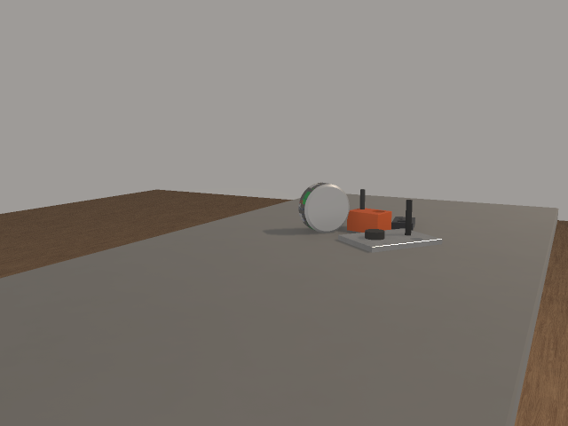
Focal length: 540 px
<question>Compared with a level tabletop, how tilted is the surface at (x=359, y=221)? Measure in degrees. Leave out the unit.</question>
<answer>90</answer>
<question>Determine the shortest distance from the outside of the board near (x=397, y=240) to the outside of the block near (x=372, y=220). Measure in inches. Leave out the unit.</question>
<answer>0.3</answer>
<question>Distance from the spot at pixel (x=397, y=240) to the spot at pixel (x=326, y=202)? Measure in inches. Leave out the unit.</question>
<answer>5.8</answer>
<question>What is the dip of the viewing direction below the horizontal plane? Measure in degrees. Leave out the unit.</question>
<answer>9</answer>
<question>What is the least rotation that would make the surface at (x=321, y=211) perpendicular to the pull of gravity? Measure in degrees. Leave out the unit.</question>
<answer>90</answer>
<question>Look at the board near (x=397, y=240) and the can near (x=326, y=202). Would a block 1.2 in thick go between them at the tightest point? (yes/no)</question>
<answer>yes</answer>
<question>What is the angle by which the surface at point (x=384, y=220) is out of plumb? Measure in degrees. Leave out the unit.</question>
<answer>0</answer>
